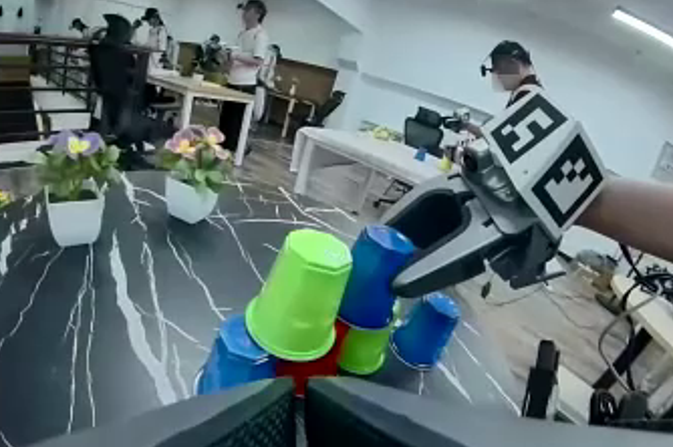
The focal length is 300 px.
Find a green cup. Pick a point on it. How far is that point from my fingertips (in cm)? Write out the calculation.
Where the fingertips would meet: at (316, 370), depth ≈ 11.0 cm
Green cup: at (295, 311), depth ≈ 20.2 cm
Forward = object depth − fingertip depth = 20.2 − 11.0 = 9.2 cm
Right of the fingertips ≈ -0.8 cm
Down from the fingertips ≈ 0.2 cm
Distance = √(forward² + right² + down²) = √(9.2² + (-0.8)² + 0.2²) = 9.2 cm
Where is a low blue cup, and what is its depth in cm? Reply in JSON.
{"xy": [236, 361], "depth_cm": 20.6}
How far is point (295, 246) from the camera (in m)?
0.200
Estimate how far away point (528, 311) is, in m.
2.139
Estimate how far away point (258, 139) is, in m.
4.356
